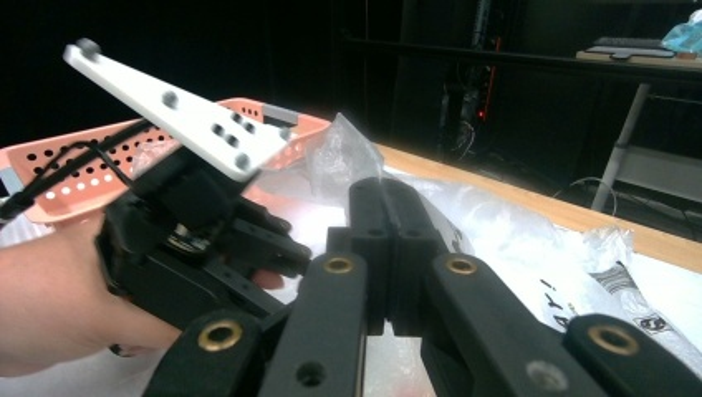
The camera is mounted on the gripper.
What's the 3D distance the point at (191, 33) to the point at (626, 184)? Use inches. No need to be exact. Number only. 66
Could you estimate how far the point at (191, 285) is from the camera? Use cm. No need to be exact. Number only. 15
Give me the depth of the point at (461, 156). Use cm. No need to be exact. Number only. 198
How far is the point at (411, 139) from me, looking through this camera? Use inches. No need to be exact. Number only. 67
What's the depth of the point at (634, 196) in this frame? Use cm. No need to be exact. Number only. 145
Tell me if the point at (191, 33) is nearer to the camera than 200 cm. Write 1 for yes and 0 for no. 1
